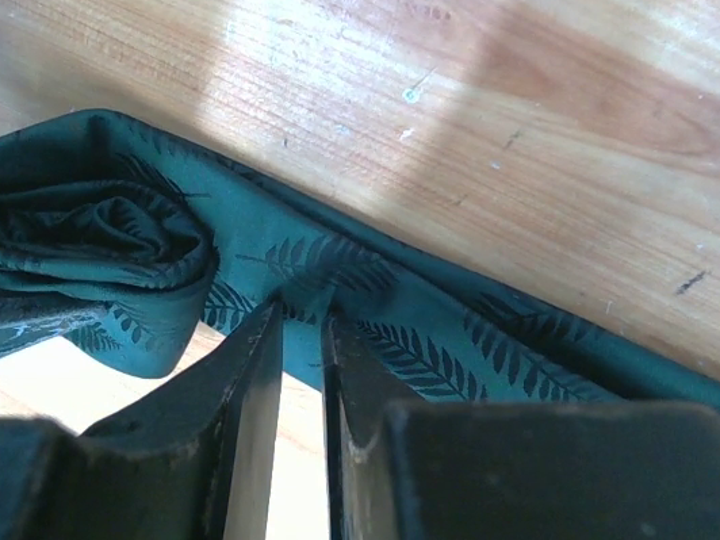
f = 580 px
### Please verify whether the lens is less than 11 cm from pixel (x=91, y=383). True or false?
false

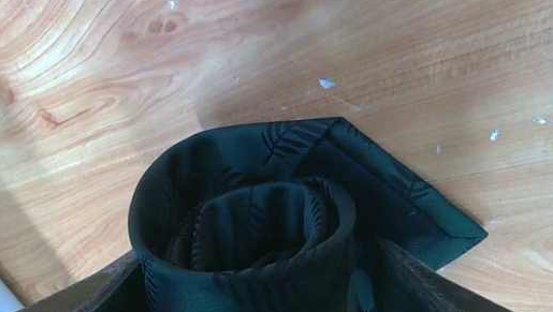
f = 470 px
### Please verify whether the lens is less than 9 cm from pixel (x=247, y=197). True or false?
false

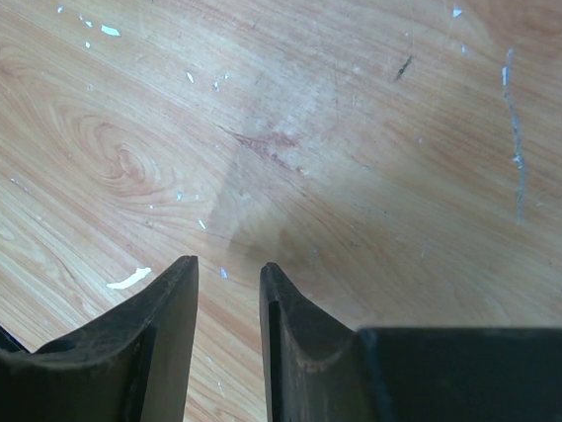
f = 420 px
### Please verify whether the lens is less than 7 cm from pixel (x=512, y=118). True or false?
false

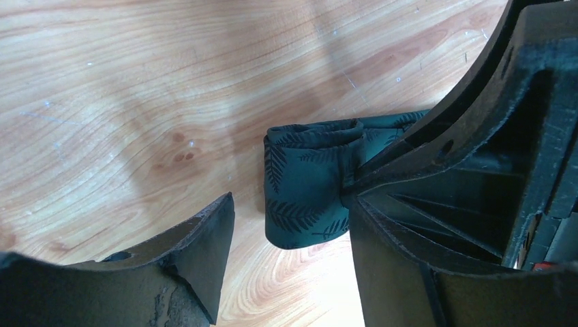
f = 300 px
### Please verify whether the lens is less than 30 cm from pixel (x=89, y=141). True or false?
true

